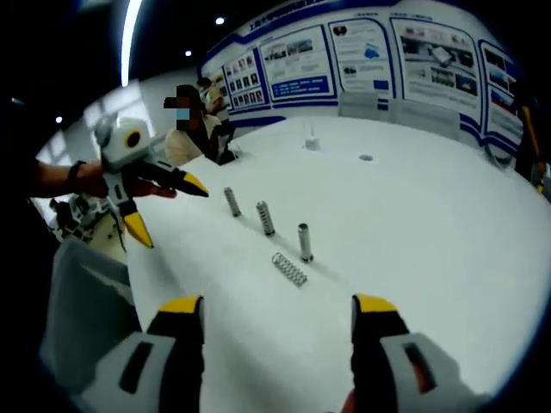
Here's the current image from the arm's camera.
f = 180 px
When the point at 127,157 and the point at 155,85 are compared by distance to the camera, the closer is the point at 127,157.
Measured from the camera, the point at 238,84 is 278 cm away.
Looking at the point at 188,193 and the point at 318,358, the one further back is the point at 188,193.
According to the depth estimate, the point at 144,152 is 20 cm from the camera.
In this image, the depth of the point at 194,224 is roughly 34 cm.
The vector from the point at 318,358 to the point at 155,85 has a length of 505 cm.
